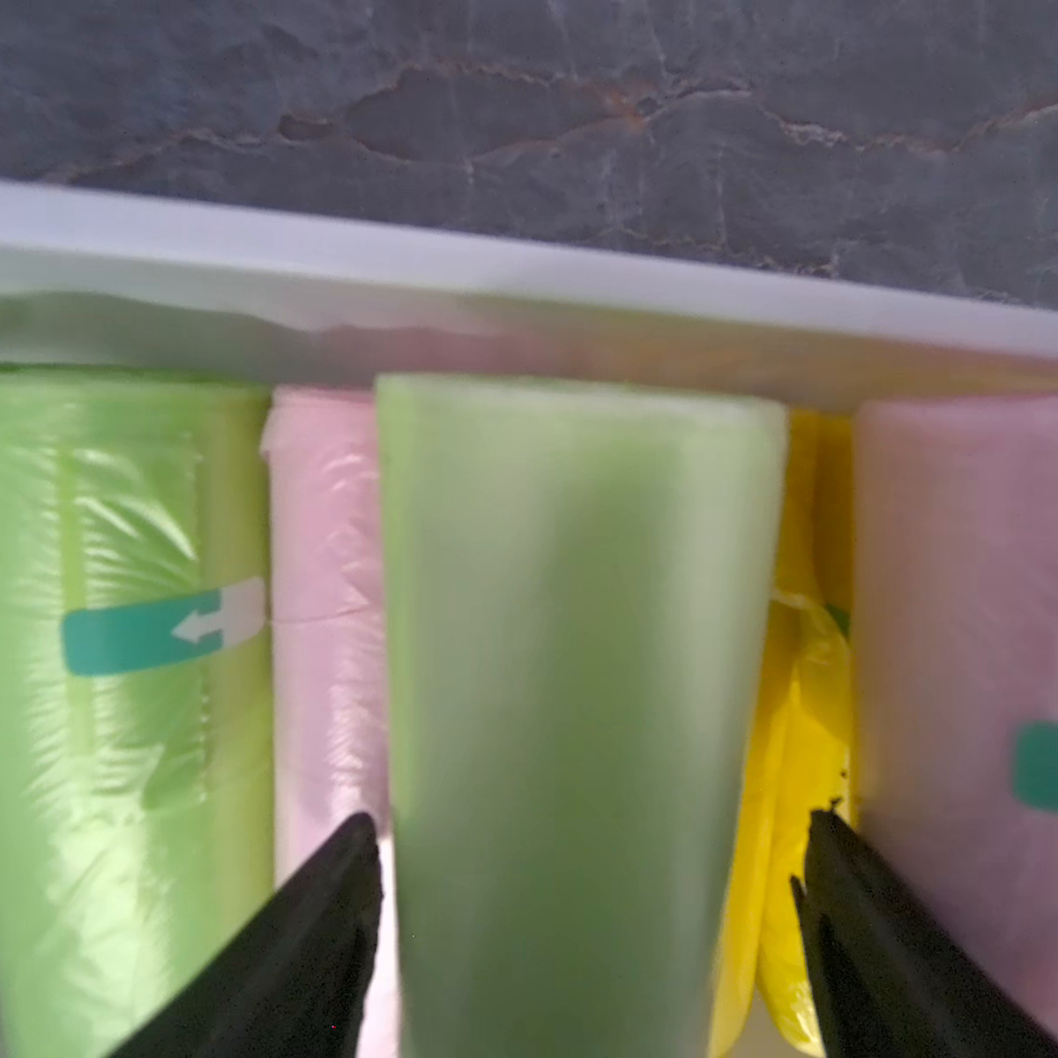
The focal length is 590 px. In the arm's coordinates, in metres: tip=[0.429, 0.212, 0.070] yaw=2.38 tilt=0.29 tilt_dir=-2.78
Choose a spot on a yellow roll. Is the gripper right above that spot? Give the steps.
Yellow roll: at (802, 715)
Going straight down, the gripper lands at: (587, 856)
Gap right in the image ≈ 0.037 m
Gap up in the image ≈ 0.020 m
Image right, in the arm's axes = (cos(yaw), sin(yaw)) = (cos(2.38), sin(2.38)) = (-0.724, 0.690)
Image up, in the arm's axes = (-sin(yaw), cos(yaw)) = (-0.690, -0.724)
Move = gap right · image right + gap up · image up = 0.037 · (-0.724, 0.690) + 0.020 · (-0.690, -0.724) = (-0.041, 0.011) m
New position = tip + move = (0.429, 0.212) + (-0.041, 0.011) = (0.388, 0.223) m
Distance to move = √((-0.041)² + 0.011²) = 0.042 m
Lined up (within 0.02 m)? 0.042 ≥ 0.02, so no
